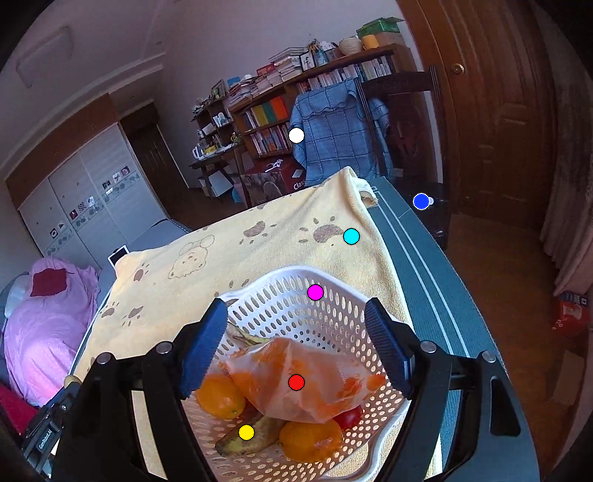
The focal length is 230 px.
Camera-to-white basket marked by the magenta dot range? roughly 20 centimetres
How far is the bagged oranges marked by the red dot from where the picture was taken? roughly 12 centimetres
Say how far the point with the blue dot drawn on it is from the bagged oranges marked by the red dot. roughly 93 centimetres
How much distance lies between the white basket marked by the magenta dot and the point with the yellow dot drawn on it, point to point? roughly 13 centimetres
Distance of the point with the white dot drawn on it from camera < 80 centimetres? no
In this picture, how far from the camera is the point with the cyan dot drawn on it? roughly 32 centimetres
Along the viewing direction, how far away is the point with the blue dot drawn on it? roughly 84 centimetres
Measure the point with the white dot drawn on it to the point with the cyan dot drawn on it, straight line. roughly 118 centimetres
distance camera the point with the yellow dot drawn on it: roughly 12 centimetres
